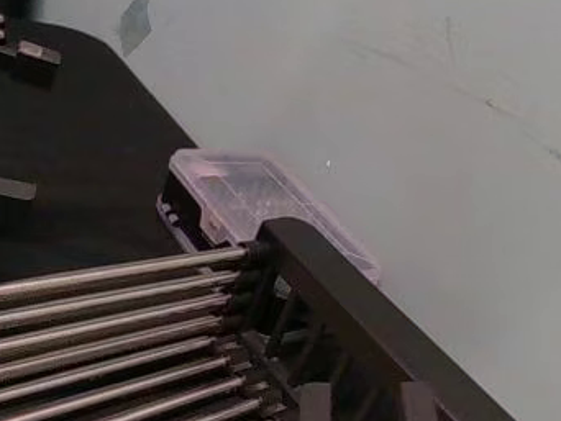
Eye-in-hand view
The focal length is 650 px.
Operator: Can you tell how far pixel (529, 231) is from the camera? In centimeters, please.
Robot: Approximately 35.9 centimetres.
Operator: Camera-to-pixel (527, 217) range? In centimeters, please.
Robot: Approximately 36.0 centimetres.
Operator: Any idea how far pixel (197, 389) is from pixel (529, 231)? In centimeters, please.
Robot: Approximately 20.3 centimetres.
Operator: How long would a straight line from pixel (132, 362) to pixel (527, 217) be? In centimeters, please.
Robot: Approximately 23.2 centimetres.
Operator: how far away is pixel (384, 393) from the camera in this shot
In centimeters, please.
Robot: Approximately 30.1 centimetres.
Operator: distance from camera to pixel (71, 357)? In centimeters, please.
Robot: Approximately 31.9 centimetres.
